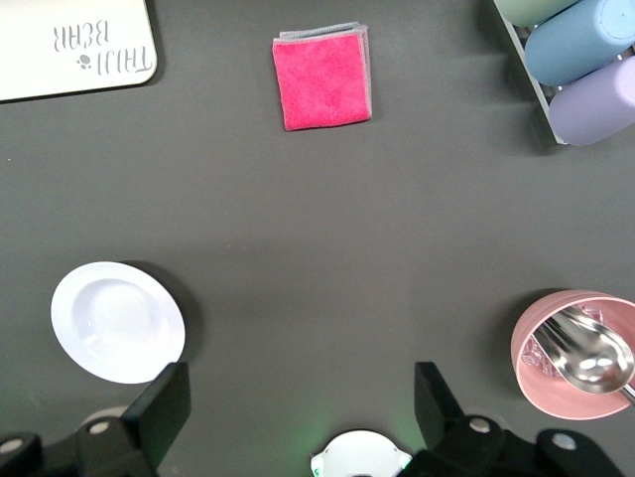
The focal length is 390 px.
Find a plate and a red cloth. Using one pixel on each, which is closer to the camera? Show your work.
Plate: pixel (117, 322), depth: about 63.7 cm
Red cloth: pixel (322, 69), depth: about 50.9 cm
Depths: 50.9 < 63.7
Closer: red cloth
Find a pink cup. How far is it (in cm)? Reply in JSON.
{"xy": [552, 395], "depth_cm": 57.6}
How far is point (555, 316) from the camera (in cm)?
55.3
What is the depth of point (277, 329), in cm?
63.6
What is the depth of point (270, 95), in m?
0.532
